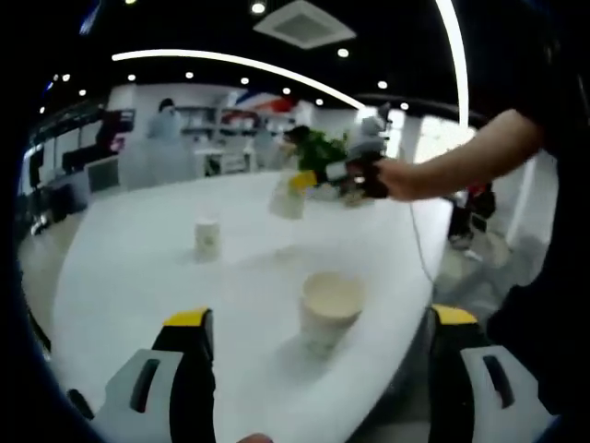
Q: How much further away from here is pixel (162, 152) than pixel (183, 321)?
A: 70.1 cm.
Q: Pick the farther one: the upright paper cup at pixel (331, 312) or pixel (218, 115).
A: Pixel (218, 115).
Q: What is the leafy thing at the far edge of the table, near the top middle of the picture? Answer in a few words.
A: A green plant
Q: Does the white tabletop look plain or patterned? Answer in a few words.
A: Plain, with no pattern
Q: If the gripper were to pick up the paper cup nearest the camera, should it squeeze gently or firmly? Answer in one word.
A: Gently
